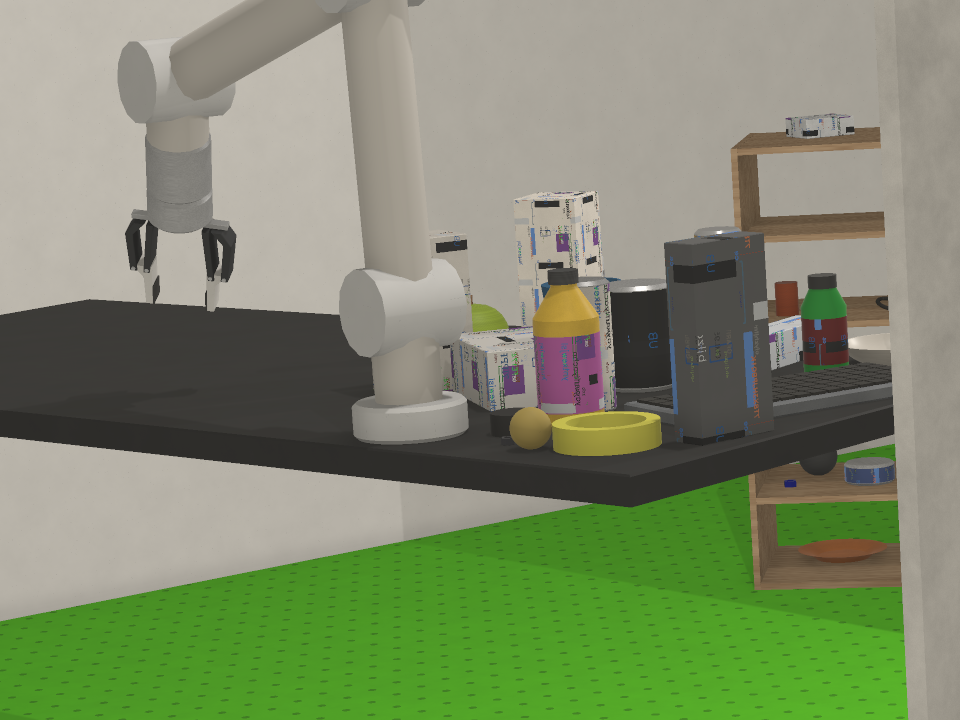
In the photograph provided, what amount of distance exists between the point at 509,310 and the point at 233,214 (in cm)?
63.1

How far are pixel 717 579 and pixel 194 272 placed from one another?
107.4 cm

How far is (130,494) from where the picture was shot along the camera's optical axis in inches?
222.39

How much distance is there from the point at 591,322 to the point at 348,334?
237 mm

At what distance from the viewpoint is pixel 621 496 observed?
9.391ft

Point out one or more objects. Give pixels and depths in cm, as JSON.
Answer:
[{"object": "can", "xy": [640, 335], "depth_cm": 329.3}]

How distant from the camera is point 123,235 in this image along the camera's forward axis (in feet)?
18.367

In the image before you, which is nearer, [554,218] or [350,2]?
[350,2]

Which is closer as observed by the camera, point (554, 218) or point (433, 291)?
point (433, 291)

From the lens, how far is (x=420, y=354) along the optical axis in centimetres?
310.1

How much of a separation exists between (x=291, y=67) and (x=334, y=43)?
100 millimetres

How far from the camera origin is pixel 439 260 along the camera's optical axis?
10.271ft

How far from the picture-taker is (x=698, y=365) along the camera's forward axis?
2.961 meters

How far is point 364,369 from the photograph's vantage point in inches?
141.60

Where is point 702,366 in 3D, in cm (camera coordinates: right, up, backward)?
(20.6, -0.6, -296.4)

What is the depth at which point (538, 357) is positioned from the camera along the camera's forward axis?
10.226 ft

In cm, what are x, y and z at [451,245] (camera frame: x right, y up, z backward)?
(-3.0, 12.1, -338.2)

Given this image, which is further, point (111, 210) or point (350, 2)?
point (111, 210)
